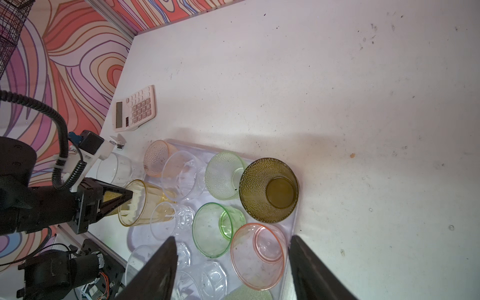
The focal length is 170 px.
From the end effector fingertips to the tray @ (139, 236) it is 428 mm.
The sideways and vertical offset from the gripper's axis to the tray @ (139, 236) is 226 mm left and 286 mm down.
